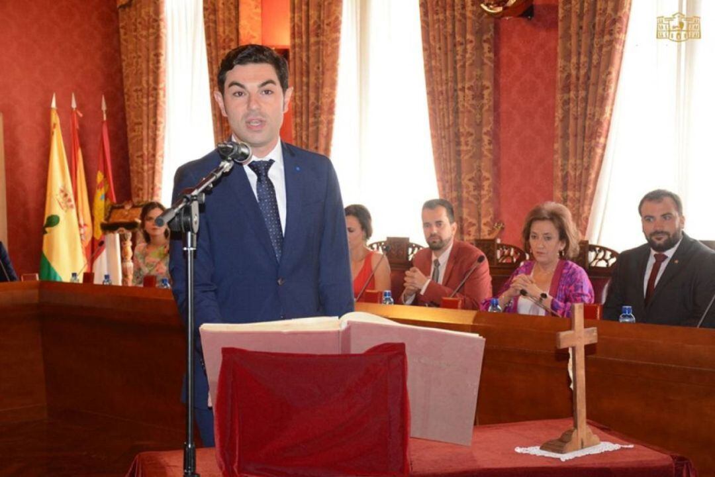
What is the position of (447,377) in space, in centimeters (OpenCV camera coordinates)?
(17, 26, 165)

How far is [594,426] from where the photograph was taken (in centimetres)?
210

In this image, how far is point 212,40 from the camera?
839 cm

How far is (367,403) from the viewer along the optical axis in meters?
1.55

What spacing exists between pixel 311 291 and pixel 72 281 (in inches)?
148

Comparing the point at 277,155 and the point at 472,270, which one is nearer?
the point at 277,155

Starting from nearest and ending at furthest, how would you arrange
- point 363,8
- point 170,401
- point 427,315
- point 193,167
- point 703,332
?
point 193,167 → point 703,332 → point 427,315 → point 170,401 → point 363,8

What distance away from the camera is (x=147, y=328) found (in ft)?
15.0

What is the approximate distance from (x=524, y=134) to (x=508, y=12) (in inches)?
35.1

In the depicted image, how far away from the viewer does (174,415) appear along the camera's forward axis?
14.8 feet

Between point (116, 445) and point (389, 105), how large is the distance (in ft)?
12.9

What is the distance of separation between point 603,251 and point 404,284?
4.09 ft

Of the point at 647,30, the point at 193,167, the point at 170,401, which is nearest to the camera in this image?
the point at 193,167

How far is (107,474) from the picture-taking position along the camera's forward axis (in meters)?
4.10

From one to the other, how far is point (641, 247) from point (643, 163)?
1.97 meters

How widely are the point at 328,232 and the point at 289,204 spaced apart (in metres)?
0.12

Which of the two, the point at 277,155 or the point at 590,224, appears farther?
the point at 590,224

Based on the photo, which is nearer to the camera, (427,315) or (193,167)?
(193,167)

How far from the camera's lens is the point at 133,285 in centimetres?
541

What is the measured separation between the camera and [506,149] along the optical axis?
264 inches

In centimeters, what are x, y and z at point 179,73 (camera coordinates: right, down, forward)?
(-180, -167, 898)

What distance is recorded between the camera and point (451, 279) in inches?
189

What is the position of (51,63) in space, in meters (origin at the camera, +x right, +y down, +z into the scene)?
(-2.96, -1.69, 8.61)
